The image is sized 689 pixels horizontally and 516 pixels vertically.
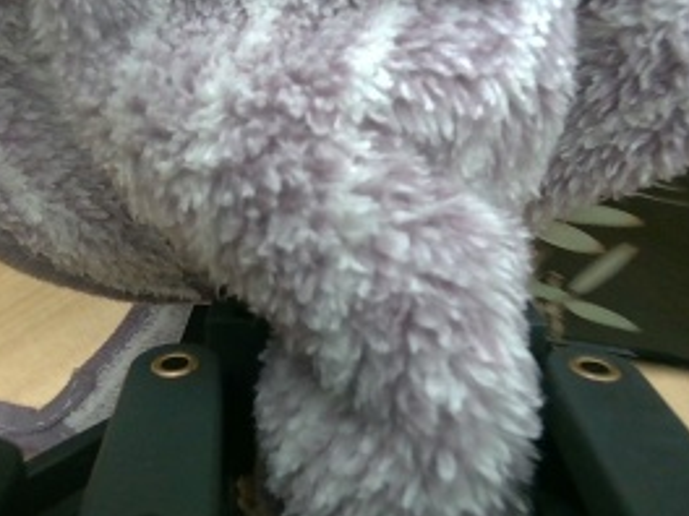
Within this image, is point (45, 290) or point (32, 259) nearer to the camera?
point (32, 259)

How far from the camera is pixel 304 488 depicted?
6.6cm

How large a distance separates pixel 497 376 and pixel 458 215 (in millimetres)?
18

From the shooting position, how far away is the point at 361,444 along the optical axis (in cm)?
6.4

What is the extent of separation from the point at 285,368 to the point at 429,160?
3.0cm

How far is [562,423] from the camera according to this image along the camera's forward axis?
65 millimetres

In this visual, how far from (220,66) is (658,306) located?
0.172 meters

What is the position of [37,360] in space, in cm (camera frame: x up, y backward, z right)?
(-2.9, -15.2, -8.6)

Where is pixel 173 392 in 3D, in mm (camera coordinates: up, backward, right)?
(-16, -67, -21)

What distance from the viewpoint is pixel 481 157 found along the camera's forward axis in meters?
0.068

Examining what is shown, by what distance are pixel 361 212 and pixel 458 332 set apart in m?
0.016

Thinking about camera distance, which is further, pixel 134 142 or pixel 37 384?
pixel 37 384

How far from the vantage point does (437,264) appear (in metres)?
0.062

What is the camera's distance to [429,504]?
63 millimetres

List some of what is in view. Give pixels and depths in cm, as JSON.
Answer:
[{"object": "cloth", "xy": [290, 168], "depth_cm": 6.0}]

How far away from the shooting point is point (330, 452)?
2.57 inches

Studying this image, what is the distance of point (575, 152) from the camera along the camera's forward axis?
79 mm
